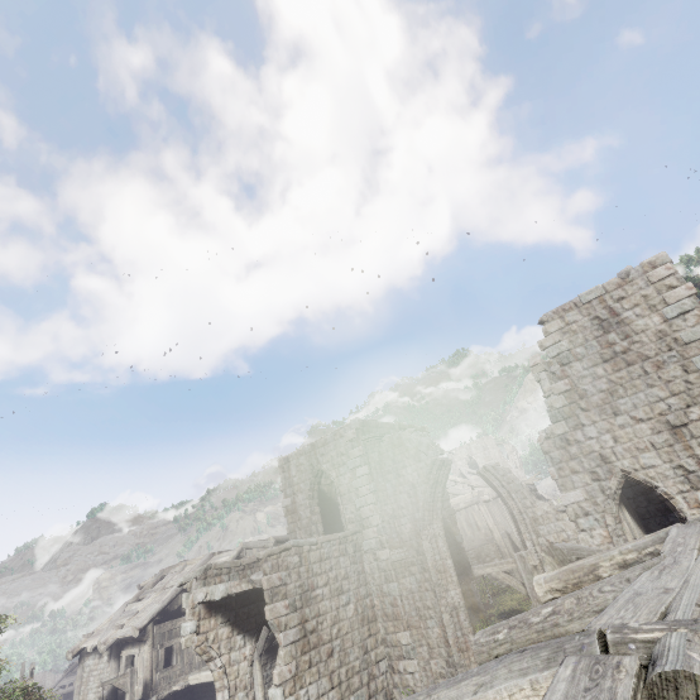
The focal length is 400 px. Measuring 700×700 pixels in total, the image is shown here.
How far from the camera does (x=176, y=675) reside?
70.6 ft

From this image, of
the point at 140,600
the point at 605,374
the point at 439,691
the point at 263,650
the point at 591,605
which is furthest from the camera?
the point at 140,600

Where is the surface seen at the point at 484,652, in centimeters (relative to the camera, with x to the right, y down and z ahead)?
(162, 363, 476)

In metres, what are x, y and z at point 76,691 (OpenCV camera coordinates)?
(-14.20, 17.88, 21.79)

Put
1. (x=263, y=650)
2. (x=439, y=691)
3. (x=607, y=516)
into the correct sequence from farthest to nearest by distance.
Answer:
1. (x=263, y=650)
2. (x=607, y=516)
3. (x=439, y=691)

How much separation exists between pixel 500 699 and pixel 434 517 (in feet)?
46.1

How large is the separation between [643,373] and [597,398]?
151cm

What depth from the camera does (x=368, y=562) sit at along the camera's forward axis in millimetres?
16705

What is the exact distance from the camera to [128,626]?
2208cm

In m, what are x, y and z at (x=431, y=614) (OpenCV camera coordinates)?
(3.06, 9.86, 14.88)

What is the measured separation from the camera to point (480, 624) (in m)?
18.1

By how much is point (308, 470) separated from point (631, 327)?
49.1ft

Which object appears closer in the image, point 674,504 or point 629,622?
point 629,622

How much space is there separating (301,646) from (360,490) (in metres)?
5.96

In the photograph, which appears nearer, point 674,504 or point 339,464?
point 674,504

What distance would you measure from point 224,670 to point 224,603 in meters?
2.00

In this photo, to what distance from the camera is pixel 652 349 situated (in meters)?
11.9

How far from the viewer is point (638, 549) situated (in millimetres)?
5620

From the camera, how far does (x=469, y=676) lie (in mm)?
2832

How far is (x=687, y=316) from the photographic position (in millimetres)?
11523

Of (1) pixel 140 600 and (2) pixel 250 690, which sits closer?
(2) pixel 250 690

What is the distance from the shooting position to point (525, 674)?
2.50 metres

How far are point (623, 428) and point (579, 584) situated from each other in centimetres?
782
